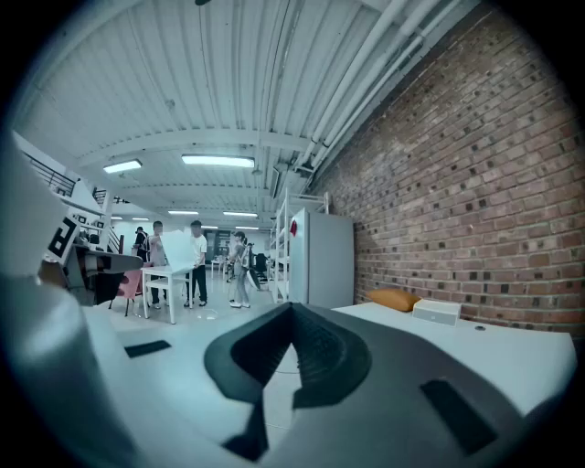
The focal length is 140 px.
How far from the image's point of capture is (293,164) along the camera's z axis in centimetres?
245.4

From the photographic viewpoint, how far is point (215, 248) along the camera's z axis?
15.520 ft

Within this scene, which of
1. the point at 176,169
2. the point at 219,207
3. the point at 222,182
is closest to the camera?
the point at 176,169

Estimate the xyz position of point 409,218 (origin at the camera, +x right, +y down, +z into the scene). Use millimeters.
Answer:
(816, -117, 821)

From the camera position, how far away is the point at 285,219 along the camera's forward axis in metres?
1.75

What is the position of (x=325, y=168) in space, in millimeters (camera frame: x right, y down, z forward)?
(535, -1152, 2224)

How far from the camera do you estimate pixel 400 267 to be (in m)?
0.86

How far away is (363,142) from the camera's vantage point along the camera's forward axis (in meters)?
1.28

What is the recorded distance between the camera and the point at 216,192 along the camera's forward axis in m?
3.45

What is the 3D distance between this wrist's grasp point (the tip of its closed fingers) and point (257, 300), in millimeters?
3463

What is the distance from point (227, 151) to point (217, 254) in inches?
148.74

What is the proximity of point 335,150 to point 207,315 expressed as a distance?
11.273 ft

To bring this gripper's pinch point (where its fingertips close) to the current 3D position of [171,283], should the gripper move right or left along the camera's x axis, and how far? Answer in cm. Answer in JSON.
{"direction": "left", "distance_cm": 181.7}

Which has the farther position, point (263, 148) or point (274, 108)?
point (263, 148)

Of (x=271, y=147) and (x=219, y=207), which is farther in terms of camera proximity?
(x=219, y=207)

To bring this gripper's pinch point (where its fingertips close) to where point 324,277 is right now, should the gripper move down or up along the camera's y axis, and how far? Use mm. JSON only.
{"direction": "down", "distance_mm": 324}

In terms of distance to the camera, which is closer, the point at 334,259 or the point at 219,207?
the point at 334,259

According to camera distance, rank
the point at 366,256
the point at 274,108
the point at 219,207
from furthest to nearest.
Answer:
1. the point at 219,207
2. the point at 274,108
3. the point at 366,256

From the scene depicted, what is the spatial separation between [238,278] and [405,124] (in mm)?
3325

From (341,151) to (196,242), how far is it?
302.9cm

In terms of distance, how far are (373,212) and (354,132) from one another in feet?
3.63

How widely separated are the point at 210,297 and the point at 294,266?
8.988 feet

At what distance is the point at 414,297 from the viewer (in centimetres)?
65.6

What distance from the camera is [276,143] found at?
6.109 feet

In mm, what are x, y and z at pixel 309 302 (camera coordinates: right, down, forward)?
(125, 576, 1118)

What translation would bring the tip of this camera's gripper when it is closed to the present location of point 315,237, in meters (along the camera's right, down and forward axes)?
(0.193, -0.035, 1.109)

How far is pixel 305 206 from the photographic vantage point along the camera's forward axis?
6.813 ft
